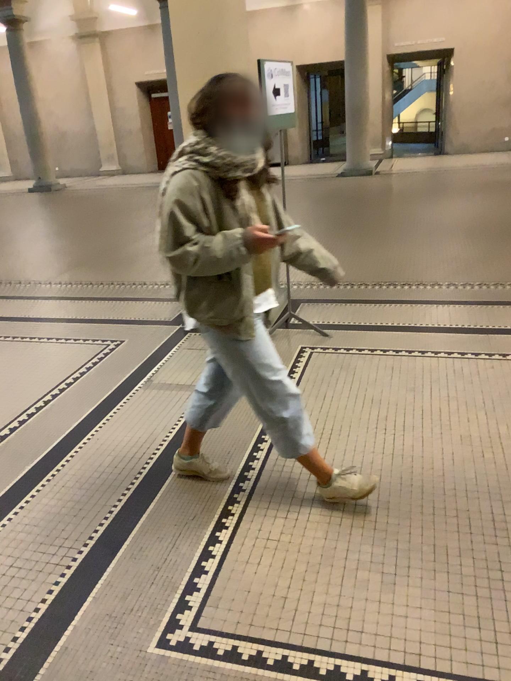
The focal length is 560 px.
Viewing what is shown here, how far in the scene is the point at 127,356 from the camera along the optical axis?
3961 mm

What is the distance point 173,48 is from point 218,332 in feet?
8.85

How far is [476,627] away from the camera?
175cm

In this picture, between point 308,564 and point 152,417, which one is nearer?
point 308,564

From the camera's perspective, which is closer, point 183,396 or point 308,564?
point 308,564

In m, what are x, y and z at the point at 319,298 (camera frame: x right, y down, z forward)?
(0.55, -0.30, 4.77)

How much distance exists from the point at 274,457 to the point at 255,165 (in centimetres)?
137

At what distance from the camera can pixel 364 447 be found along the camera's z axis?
2719 mm

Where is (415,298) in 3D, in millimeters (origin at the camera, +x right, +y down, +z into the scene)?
(1306, -285, 4578)

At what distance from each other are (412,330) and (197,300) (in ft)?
7.85

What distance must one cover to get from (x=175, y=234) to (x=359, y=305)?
2.87 m

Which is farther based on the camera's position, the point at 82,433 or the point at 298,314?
the point at 298,314

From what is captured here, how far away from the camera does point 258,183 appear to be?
6.87 ft

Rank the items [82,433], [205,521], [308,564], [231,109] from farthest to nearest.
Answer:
1. [82,433]
2. [205,521]
3. [308,564]
4. [231,109]

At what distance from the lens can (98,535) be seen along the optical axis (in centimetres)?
227

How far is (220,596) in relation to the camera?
1.94m

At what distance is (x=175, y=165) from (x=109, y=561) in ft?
4.84

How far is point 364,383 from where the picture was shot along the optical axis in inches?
131

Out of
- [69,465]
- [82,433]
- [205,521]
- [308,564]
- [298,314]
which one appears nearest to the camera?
[308,564]

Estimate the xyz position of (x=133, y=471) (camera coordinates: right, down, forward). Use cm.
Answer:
(-58, 65, 268)

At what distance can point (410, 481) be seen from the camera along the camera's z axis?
244cm

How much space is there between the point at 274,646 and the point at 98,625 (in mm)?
592

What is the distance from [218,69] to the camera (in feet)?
12.8
